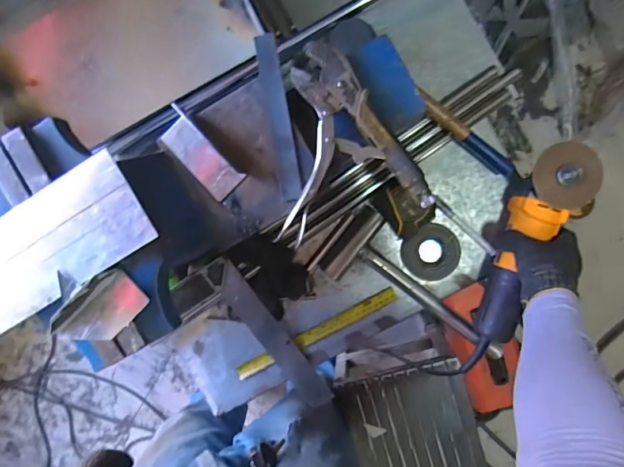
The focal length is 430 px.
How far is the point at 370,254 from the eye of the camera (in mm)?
646

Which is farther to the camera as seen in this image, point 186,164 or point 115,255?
point 186,164

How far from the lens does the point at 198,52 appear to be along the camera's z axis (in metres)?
0.64

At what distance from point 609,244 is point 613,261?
1.94 inches

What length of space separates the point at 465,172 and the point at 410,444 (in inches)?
21.30

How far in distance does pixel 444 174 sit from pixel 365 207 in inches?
5.01

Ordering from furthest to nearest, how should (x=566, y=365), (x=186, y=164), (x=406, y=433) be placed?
(x=406, y=433) → (x=186, y=164) → (x=566, y=365)

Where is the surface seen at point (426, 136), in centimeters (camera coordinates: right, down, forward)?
(17.0, -14.4, 64.1)

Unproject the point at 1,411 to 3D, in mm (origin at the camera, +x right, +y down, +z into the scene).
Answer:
(-945, 542, 1317)

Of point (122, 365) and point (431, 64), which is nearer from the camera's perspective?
point (431, 64)

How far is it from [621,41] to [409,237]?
2.997 ft

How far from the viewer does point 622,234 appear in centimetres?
113.1

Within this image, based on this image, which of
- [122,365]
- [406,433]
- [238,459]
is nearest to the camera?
[238,459]

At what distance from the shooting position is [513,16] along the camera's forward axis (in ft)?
3.55

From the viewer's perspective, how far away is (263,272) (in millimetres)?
675

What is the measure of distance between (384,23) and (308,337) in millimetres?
492

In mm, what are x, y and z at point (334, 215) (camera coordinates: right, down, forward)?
(34, -27, 668)

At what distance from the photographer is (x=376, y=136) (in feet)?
1.55

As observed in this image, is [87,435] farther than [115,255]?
Yes

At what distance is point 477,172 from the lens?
25.78 inches

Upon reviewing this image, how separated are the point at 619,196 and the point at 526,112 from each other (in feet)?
1.05

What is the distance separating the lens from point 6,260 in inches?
17.52

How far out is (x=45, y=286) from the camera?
0.45 m
